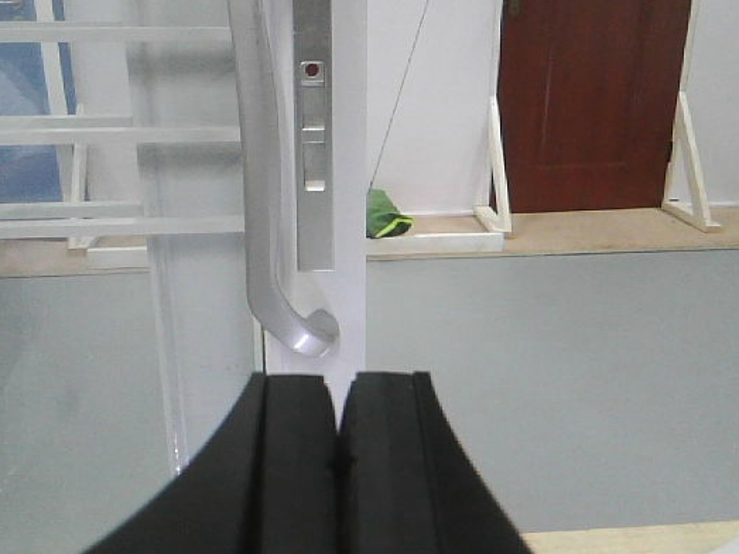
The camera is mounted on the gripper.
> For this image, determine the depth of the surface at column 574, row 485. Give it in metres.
1.524 m
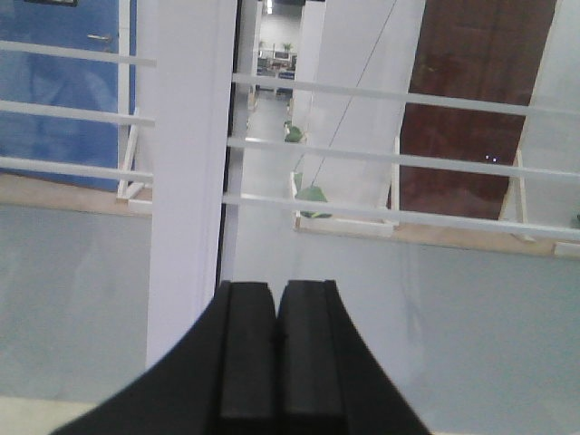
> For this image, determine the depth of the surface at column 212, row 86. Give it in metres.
0.459 m
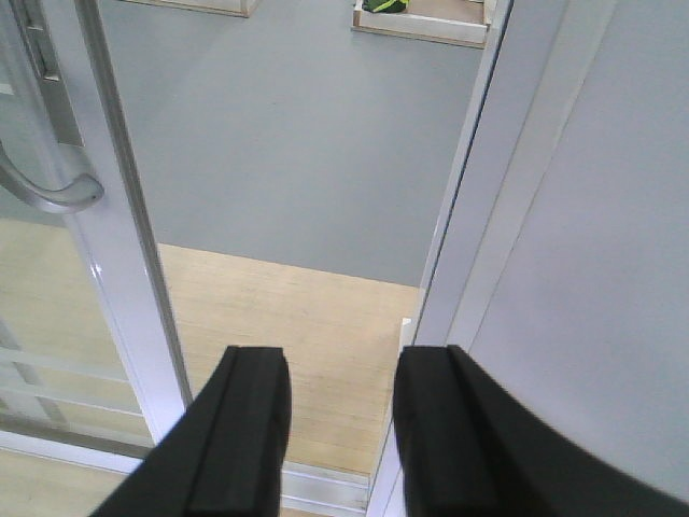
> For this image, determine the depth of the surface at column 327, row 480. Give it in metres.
1.038 m
